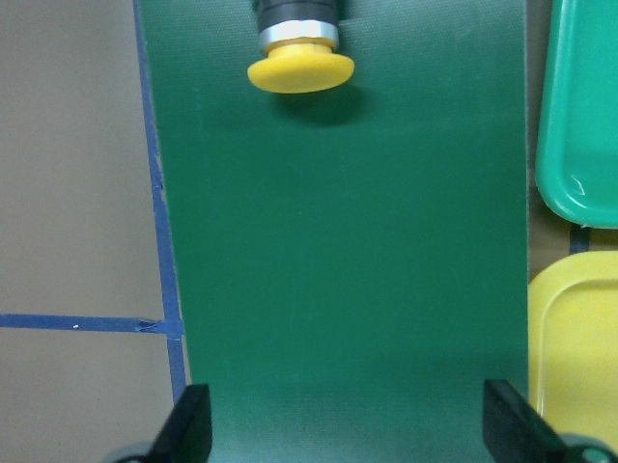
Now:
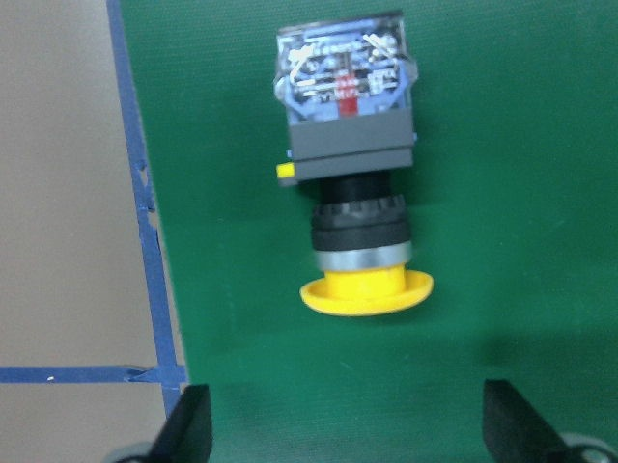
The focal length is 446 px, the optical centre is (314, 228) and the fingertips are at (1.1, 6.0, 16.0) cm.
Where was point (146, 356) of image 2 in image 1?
[155, 310]
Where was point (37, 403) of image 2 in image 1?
[64, 350]
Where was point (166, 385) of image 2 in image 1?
[170, 336]
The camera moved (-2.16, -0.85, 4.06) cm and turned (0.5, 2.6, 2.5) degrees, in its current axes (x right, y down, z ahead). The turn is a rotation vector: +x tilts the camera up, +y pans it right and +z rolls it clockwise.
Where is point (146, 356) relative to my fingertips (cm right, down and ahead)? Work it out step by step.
In image 1: (155, 310)
Lens distortion: small
With the camera's turn undone = (155, 310) rotated by (-0.5, -2.6, -2.5) degrees = (135, 323)
Shift in y = 323 - 356 = -33 px
Pixels from centre = 323 - 228 = 95 px
Depth = (focal length * move down - pixels from centre * move ahead) / shift = (446 * (-0.85) - 95 * 4.06) / (-33) = (-379.1 - 385.7) / (-33) = -764.8 / (-33) = 23.2 cm
Right of the camera = (x - centre x) * depth / focal length = (146 - 314) * 23.2 / 446 = -8.7 cm
Down from the camera = (y - centre y) * depth / focal length = (356 - 228) * 23.2 / 446 = 6.7 cm
From the fingertips = (right, down, depth) - fingertips = (-8.7, 6.7, 23.2) - (1.1, 6.0, 16.0) = (-9.8, 0.7, 7.2) cm
Would closing now pinch that exact spot? no
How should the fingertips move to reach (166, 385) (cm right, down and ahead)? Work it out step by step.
In image 1: (170, 336)
Lens distortion: small
With the camera's turn undone = (170, 336) rotated by (-0.5, -2.6, -2.5) degrees = (152, 349)
Shift in y = 349 - 385 = -36 px
Pixels from centre = 349 - 228 = 121 px
Depth = (focal length * move down - pixels from centre * move ahead) / shift = (446 * (-0.85) - 121 * 4.06) / (-36) = (-379.1 - 491.26) / (-36) = -870.36 / (-36) = 24.2 cm
Right of the camera = (x - centre x) * depth / focal length = (166 - 314) * 24.2 / 446 = -8.0 cm
Down from the camera = (y - centre y) * depth / focal length = (385 - 228) * 24.2 / 446 = 8.5 cm
From the fingertips = (right, down, depth) - fingertips = (-8.0, 8.5, 24.2) - (1.1, 6.0, 16.0) = (-9.1, 2.5, 8.2) cm
Would closing now pinch that exact spot? no
